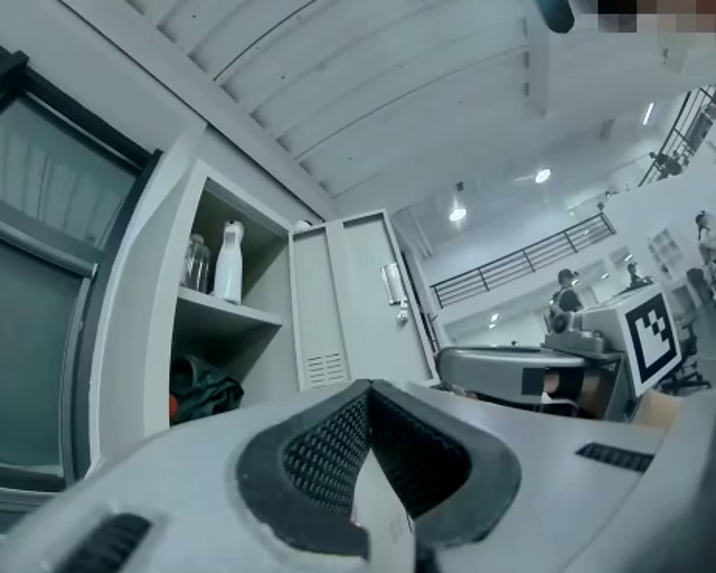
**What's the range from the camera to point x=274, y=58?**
Around 0.862 m.

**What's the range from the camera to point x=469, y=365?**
Around 0.149 m.

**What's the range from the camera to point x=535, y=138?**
Around 1.346 m.

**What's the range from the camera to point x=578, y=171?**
Around 3.876 m.

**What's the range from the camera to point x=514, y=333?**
Around 5.862 m.

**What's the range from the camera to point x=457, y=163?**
Around 1.551 m.

